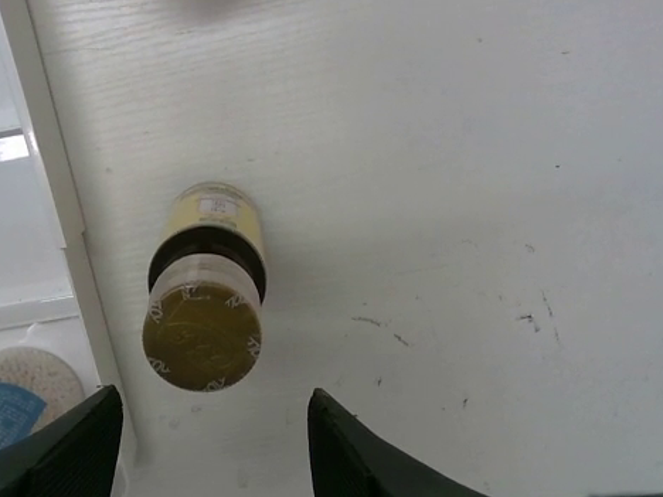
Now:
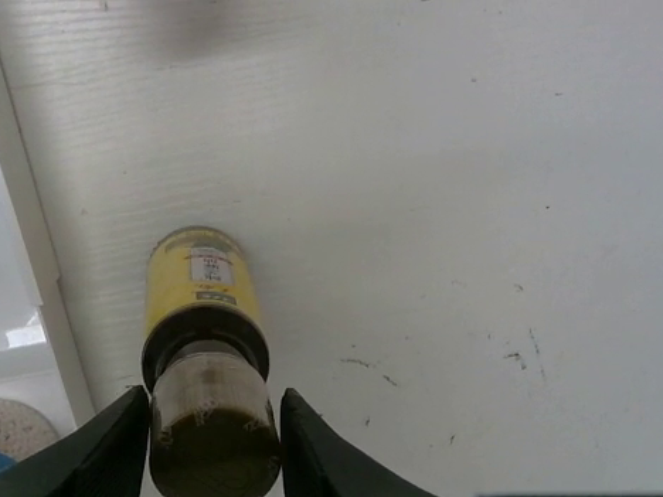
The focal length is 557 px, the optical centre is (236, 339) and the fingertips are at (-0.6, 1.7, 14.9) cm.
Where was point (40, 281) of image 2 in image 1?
[65, 229]
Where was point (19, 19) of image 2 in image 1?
out of view
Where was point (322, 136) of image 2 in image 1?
[332, 97]
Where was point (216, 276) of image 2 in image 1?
[221, 210]
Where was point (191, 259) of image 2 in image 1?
[201, 200]
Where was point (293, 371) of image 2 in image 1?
[306, 329]
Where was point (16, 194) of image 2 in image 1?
[45, 149]
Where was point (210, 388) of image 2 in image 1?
[199, 272]
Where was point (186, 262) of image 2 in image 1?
[196, 202]
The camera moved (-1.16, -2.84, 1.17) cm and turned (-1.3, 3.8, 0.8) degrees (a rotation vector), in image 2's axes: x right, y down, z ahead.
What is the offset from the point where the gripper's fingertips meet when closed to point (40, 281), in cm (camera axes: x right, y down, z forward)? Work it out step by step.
Match in image 1: (65, 229)
Lens distortion: small
With the camera's turn undone = (65, 229) rotated by (1.3, -3.8, -0.8) degrees = (21, 216)
Disparity in y = 216 - 281 = -65 px
Pixels from centre = 216 - 339 = -123 px
Depth = (focal length * move down - pixels from centre * move ahead) / disparity = (557 * (-2.84) - (-123) * 1.17) / (-65) = (-1581.88 - (-143.91)) / (-65) = -1437.97 / (-65) = 22.1 cm
Right of the camera = (x - centre x) * depth / focal length = (40 - 236) * 22.1 / 557 = -7.8 cm
Down from the camera = (y - centre y) * depth / focal length = (281 - 339) * 22.1 / 557 = -2.3 cm
From the fingertips = (right, down, depth) - fingertips = (-7.8, -2.3, 22.1) - (-0.6, 1.7, 14.9) = (-7.2, -4.0, 7.2) cm
Would closing now pinch that exact spot? no
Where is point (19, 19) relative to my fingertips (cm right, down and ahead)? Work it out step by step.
Match in image 1: out of view, so can't triangulate
Depth: about 20.9 cm
Right of the camera: about -8.3 cm
Down from the camera: about -12.2 cm
From the fingertips = (right, down, depth) - fingertips = (-8.3, -12.2, 20.9) - (-0.6, 1.7, 14.9) = (-7.7, -13.9, 6.0) cm
Would closing now pinch that exact spot? no
